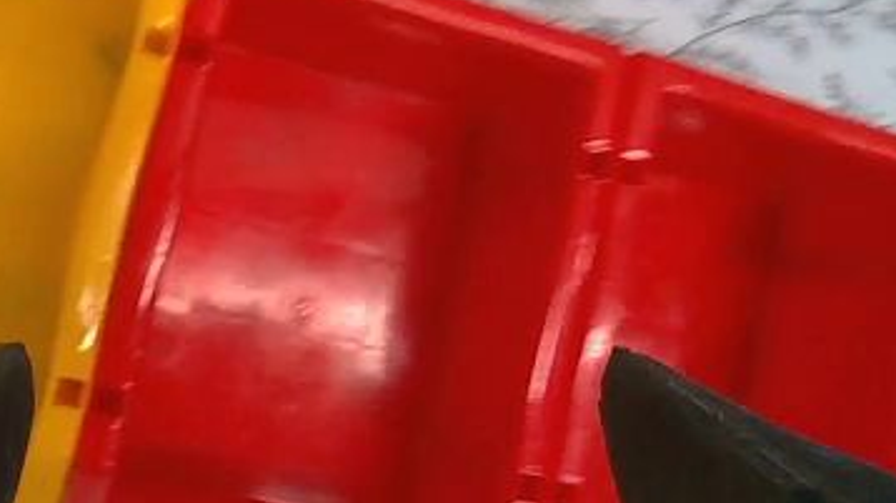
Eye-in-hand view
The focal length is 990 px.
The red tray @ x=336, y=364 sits 180 millimetres from the gripper's fingertips.
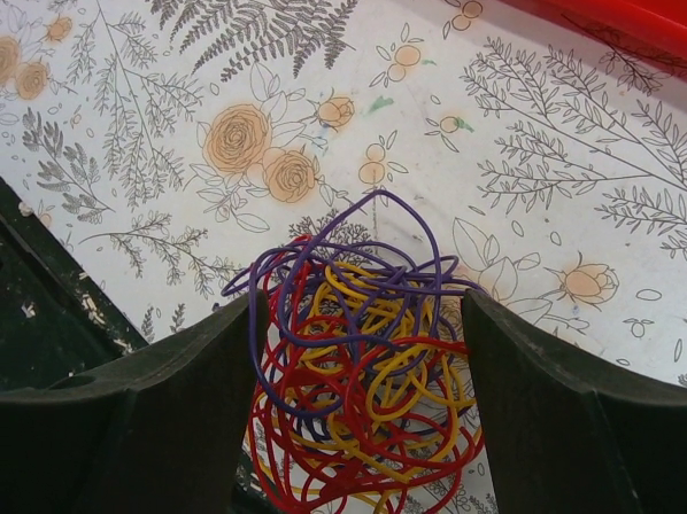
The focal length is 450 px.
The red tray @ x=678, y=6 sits 146 millimetres from the gripper's fingertips.
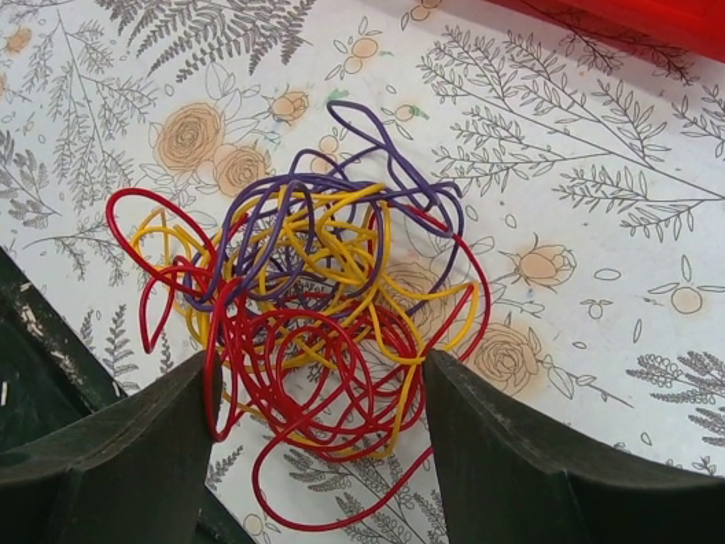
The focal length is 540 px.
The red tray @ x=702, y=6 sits 165 millimetres from the gripper's fingertips.
